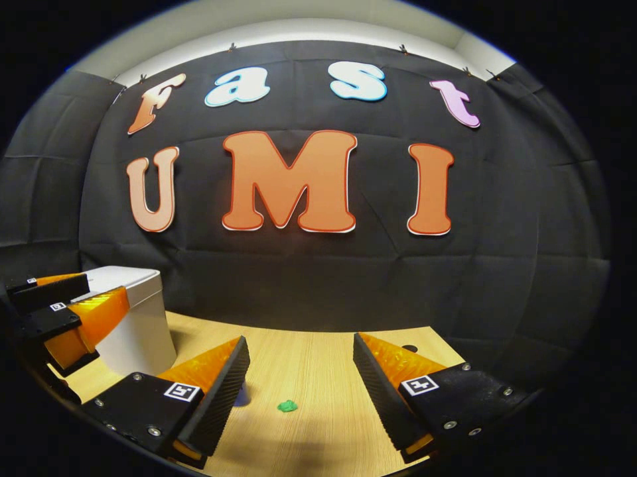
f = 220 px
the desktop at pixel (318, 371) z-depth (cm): 45.3
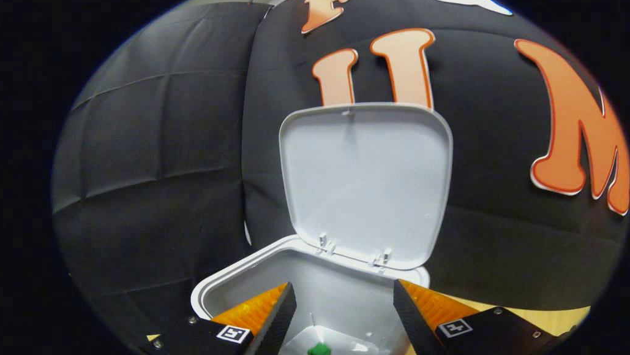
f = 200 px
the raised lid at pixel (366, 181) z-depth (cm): 19.3
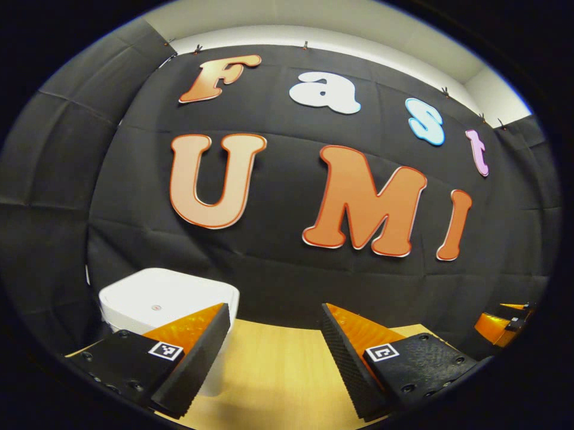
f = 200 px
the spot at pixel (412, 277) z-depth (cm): 52.4
